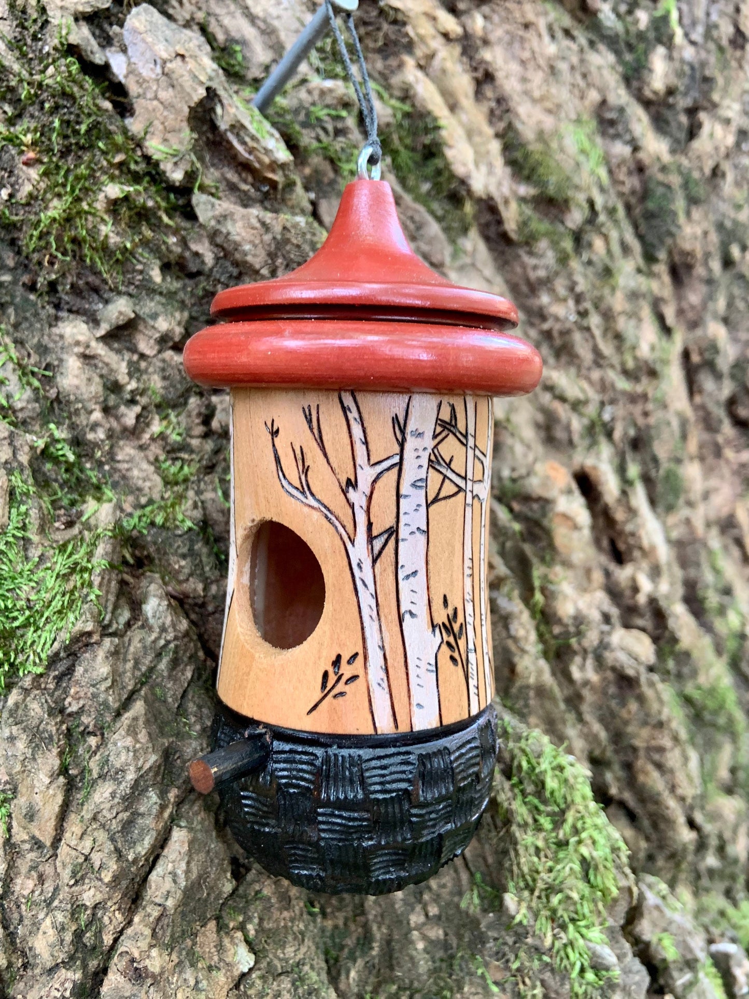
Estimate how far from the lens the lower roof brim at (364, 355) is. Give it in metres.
0.196 m
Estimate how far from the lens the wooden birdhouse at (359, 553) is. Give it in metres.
0.212 m
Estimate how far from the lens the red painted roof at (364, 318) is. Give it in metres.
0.203 m
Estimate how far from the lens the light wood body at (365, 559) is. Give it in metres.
0.212 m
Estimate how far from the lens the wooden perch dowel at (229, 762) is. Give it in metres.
0.206 m
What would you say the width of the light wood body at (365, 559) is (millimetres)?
59 mm
